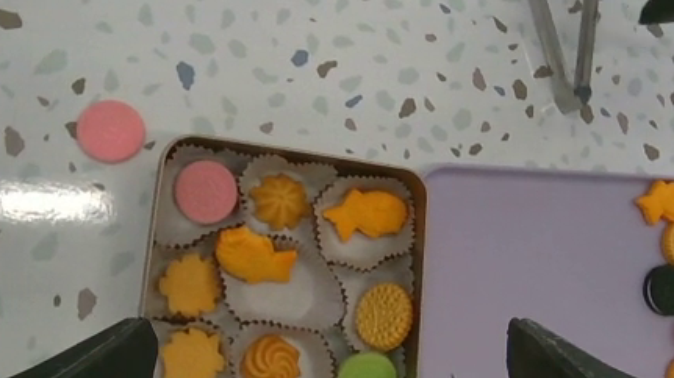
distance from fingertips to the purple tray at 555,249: 41 cm
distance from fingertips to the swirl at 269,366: 29 cm
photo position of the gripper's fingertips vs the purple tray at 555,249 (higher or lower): lower
